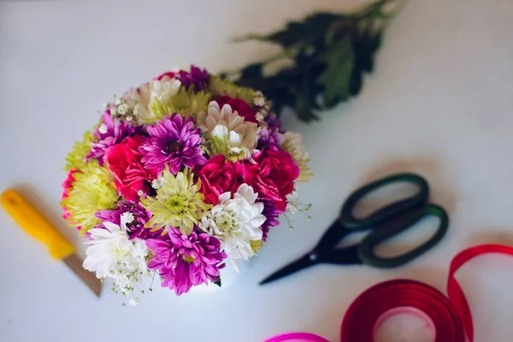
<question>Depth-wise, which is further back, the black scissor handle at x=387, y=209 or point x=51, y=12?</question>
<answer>point x=51, y=12</answer>
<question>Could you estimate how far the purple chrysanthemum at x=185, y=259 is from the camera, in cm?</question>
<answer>66.3</answer>
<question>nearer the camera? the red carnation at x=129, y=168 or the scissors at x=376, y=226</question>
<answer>red carnation</answer>
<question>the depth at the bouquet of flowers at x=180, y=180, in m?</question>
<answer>0.647</answer>
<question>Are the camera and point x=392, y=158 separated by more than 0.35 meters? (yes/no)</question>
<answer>Yes.</answer>
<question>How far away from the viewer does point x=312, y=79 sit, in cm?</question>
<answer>87.4</answer>
